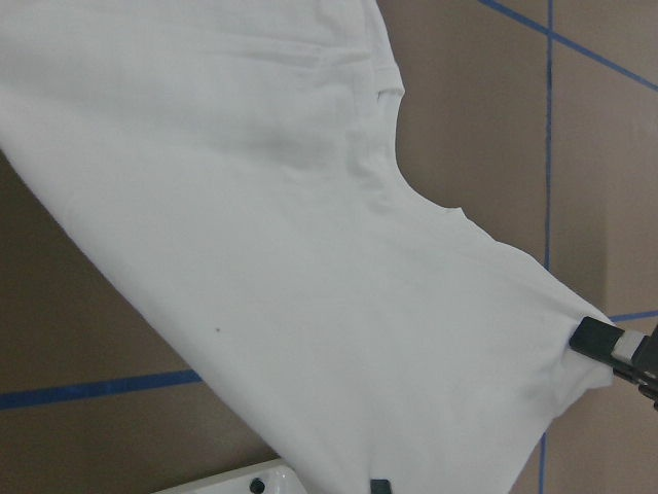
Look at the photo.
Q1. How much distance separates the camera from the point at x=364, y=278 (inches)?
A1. 16.5 in

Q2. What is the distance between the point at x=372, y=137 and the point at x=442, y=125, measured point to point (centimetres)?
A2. 11.7 cm

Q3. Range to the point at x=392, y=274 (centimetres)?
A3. 44.0 cm

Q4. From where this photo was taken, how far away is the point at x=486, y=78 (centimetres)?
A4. 56.0 cm

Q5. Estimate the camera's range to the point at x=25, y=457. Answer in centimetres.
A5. 29.6 cm

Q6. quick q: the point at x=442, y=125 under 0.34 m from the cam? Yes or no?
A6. no

